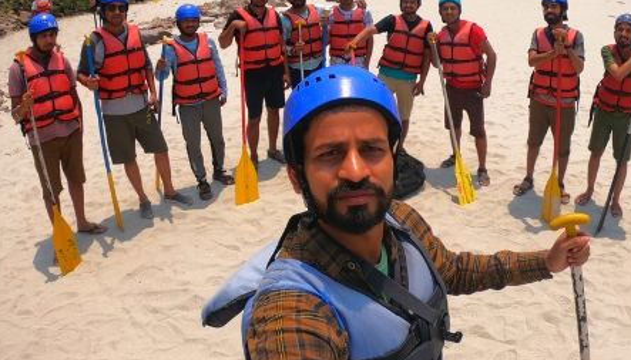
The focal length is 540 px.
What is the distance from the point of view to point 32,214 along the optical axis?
668cm

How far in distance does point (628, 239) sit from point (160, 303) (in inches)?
189

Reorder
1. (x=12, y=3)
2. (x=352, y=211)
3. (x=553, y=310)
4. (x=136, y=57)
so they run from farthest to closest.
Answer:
(x=12, y=3) > (x=136, y=57) > (x=553, y=310) > (x=352, y=211)

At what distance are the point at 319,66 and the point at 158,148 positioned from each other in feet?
7.75

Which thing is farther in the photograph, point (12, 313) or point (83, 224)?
point (83, 224)

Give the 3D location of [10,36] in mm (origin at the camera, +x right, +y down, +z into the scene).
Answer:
(-8873, -4239, 16837)

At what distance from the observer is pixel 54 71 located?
17.4 feet

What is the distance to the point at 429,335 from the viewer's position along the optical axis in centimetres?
157

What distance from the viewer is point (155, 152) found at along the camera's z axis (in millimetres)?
6230

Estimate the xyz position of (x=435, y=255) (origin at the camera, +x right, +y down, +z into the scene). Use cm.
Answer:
(44, 28, 197)

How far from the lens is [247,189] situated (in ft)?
21.0

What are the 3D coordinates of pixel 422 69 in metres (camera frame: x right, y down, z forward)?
(1.34, -1.39, 6.64)

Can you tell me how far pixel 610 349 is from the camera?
13.8 ft

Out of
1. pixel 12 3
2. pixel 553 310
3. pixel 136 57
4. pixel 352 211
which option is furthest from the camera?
pixel 12 3

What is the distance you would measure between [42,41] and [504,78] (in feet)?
28.6

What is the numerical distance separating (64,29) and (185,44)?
44.1 feet

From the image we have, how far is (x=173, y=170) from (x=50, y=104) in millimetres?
2292

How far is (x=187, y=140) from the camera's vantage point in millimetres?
6492

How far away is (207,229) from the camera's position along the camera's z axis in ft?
19.8

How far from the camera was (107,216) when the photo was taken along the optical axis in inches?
256

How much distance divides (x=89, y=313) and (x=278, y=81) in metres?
3.46

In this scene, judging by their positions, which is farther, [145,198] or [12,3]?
[12,3]

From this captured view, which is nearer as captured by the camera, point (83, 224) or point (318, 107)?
point (318, 107)
